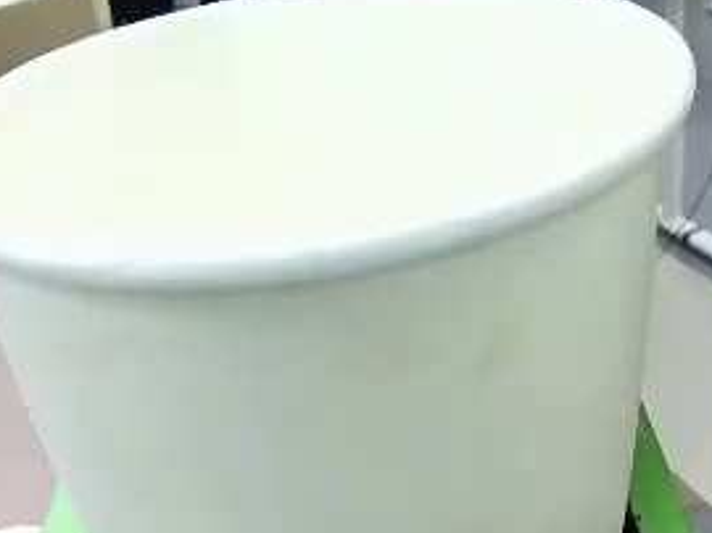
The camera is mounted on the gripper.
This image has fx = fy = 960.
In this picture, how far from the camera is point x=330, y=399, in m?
Around 0.074 m.
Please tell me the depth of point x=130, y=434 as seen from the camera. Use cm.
I'd estimate 8.0 cm.
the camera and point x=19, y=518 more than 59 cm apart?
no
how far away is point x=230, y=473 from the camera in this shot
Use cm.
Estimated at 7.9 cm.
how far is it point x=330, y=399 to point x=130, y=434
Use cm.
They're about 1.9 cm apart.
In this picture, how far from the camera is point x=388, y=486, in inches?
Around 3.2 in.
